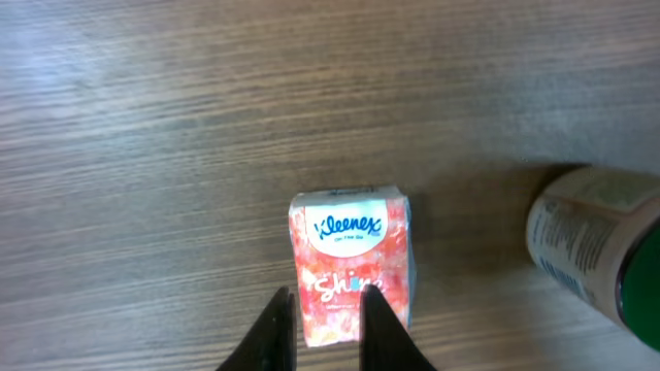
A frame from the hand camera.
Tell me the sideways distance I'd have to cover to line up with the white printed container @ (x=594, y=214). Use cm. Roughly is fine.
Seen from the wrist camera, the white printed container @ (x=594, y=214) is offset from the fingertips by 11 centimetres right.
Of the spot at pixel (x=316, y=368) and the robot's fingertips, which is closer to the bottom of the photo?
The spot at pixel (x=316, y=368) is closer to the bottom edge than the robot's fingertips.
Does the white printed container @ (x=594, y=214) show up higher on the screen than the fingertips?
Yes.
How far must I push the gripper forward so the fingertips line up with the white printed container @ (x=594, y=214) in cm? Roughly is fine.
Along the tool axis, the white printed container @ (x=594, y=214) sits beyond the tool tip by 5 centimetres.
